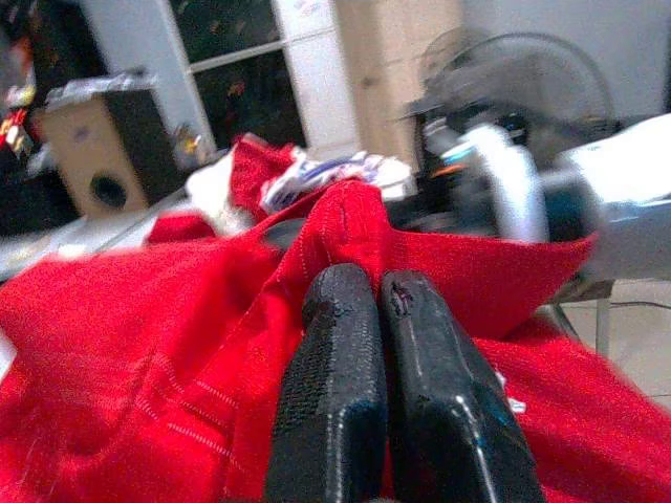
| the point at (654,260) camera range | 7.2in |
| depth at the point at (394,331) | 2.8in |
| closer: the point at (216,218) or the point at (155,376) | the point at (155,376) |
